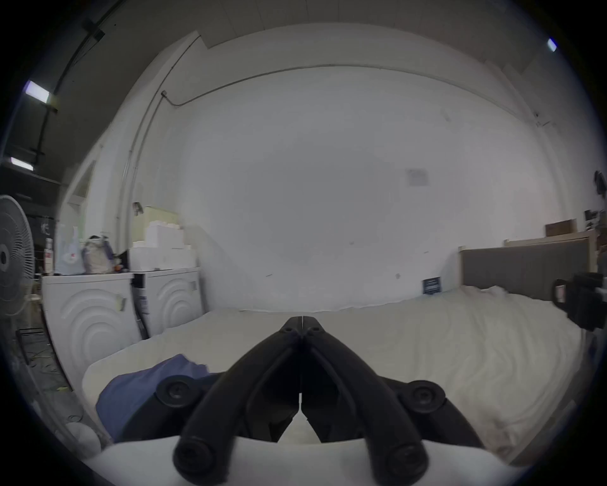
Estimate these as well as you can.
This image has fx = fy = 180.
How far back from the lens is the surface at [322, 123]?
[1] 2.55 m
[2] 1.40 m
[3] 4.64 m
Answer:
2
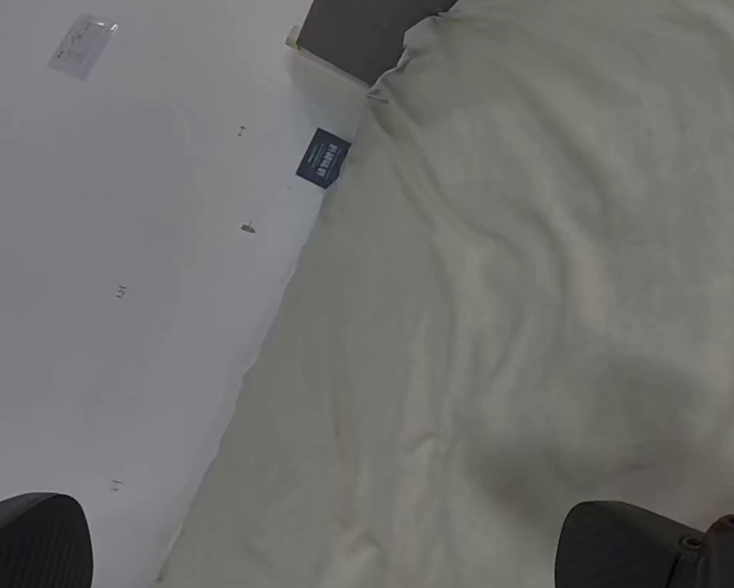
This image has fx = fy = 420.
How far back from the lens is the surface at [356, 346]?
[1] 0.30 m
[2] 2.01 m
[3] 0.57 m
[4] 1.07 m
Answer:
3
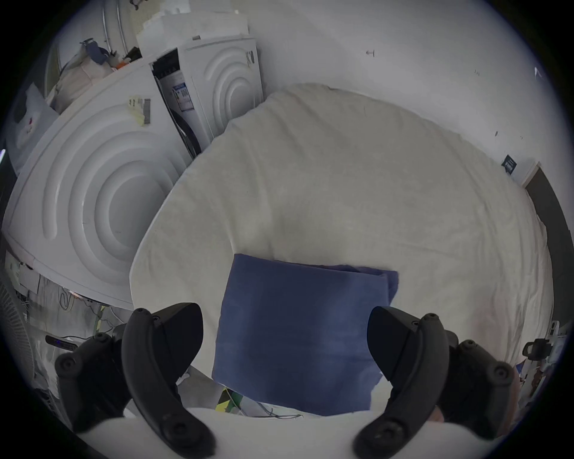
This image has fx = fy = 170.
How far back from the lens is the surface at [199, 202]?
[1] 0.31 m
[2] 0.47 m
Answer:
1
